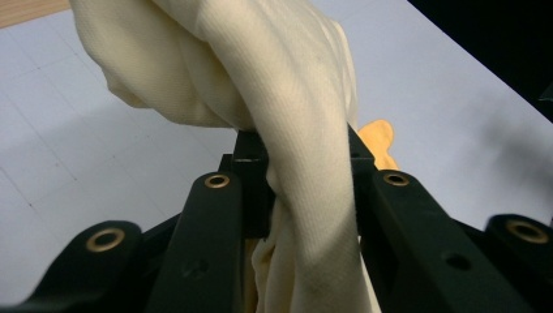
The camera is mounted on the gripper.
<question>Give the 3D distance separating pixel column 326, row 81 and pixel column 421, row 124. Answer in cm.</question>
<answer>28.2 cm.</answer>
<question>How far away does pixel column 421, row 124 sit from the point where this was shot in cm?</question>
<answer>33.1 cm.</answer>
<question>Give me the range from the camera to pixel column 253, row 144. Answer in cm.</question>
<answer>9.7 cm.</answer>
